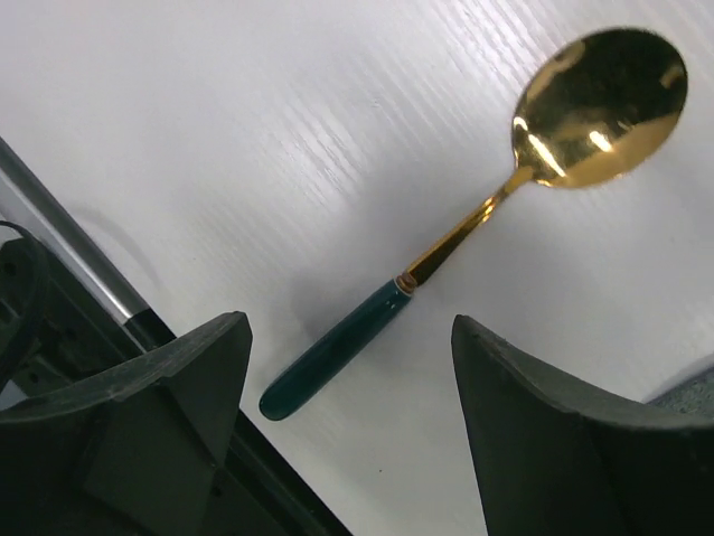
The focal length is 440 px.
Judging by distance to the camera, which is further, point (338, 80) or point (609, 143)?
point (338, 80)

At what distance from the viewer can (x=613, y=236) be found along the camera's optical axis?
14.0cm

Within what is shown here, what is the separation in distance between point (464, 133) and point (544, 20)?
39 millimetres

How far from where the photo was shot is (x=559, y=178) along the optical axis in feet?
0.447

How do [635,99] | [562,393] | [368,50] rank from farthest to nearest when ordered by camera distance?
[368,50] → [635,99] → [562,393]

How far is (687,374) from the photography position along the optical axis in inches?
5.74

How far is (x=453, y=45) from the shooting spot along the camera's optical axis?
0.449ft

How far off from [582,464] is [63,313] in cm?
22.7

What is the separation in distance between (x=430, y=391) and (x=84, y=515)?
0.127 meters

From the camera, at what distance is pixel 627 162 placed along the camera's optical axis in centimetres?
12.8

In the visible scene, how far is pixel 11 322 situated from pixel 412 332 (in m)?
0.201

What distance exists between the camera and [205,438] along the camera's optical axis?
110mm

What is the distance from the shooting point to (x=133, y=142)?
0.175 m

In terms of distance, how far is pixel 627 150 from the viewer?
0.127 metres

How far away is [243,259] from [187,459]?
0.091 metres

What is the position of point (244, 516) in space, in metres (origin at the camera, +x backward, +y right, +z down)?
(-0.213, -0.055, 0.123)

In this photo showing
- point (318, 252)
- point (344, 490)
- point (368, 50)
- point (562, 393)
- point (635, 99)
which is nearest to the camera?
point (562, 393)

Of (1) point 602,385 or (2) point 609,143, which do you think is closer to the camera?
(2) point 609,143

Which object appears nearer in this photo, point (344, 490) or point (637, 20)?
point (637, 20)

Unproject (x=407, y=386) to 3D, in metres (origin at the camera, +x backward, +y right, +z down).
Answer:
(-0.174, 0.020, 0.047)

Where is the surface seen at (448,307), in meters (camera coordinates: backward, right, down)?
(-0.161, 0.034, 0.014)

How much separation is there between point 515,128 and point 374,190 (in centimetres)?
5.0

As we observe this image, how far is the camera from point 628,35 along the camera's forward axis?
0.394 feet
